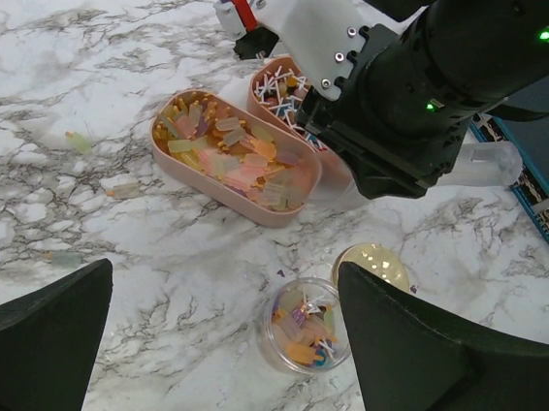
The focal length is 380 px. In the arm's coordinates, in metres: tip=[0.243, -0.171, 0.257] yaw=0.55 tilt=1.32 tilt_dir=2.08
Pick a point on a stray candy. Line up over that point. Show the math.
Stray candy: at (78, 142)
Where the gripper would land: (196, 348)
Error right in the picture ≈ -0.147 m
Error up in the picture ≈ 0.225 m
Picture right, in the arm's axes = (cos(yaw), sin(yaw)) = (cos(0.55), sin(0.55)) = (0.853, 0.523)
Picture up, in the arm's axes = (-sin(yaw), cos(yaw)) = (-0.523, 0.853)
Move = error right × picture right + error up × picture up = -0.147 × (0.853, 0.523) + 0.225 × (-0.523, 0.853) = (-0.243, 0.115) m
New position = tip + move = (0.243, -0.171) + (-0.243, 0.115) = (0.000, -0.056) m
Length of the move = √((-0.243)² + 0.115²) = 0.269 m
Lined up before moving (within 0.02 m)? 0.269 ≥ 0.02, so no
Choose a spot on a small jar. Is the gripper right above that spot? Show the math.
Small jar: at (304, 340)
Where the gripper would land: (196, 348)
Error right in the picture ≈ 0.098 m
Error up in the picture ≈ 0.005 m
Picture right, in the arm's axes = (cos(yaw), sin(yaw)) = (cos(0.55), sin(0.55)) = (0.853, 0.523)
Picture up, in the arm's axes = (-sin(yaw), cos(yaw)) = (-0.523, 0.853)
Move = error right × picture right + error up × picture up = 0.098 × (0.853, 0.523) + 0.005 × (-0.523, 0.853) = (0.081, 0.056) m
New position = tip + move = (0.243, -0.171) + (0.081, 0.056) = (0.324, -0.115) m
Length of the move = √(0.081² + 0.056²) = 0.098 m
Lined up (within 0.02 m)? 0.098 ≥ 0.02, so no
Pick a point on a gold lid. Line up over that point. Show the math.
Gold lid: at (371, 256)
Where the gripper would land: (196, 348)
Error right in the picture ≈ 0.187 m
Error up in the picture ≈ 0.099 m
Picture right, in the arm's axes = (cos(yaw), sin(yaw)) = (cos(0.55), sin(0.55)) = (0.853, 0.523)
Picture up, in the arm's axes = (-sin(yaw), cos(yaw)) = (-0.523, 0.853)
Move = error right × picture right + error up × picture up = 0.187 × (0.853, 0.523) + 0.099 × (-0.523, 0.853) = (0.108, 0.182) m
New position = tip + move = (0.243, -0.171) + (0.108, 0.182) = (0.351, 0.011) m
Length of the move = √(0.108² + 0.182²) = 0.212 m
Lined up before moving (within 0.02 m)? 0.212 ≥ 0.02, so no
